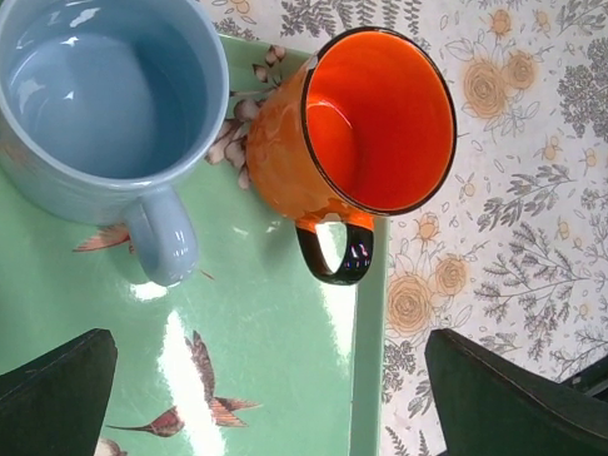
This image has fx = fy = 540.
Gripper fingertips to the orange mug located at [350, 142], straight line: more than 100 mm? Answer yes or no.
yes

To bring the sky blue mug located at [108, 65] to the orange mug located at [350, 142], should the robot move it toward the left or the right side of the image?
right

To land on the sky blue mug located at [108, 65], should the orange mug located at [350, 142] move up or down on screen?
up

If the gripper were moved 300 mm forward, would its fingertips pass beyond the sky blue mug located at [108, 65]? Answer yes or no.
yes

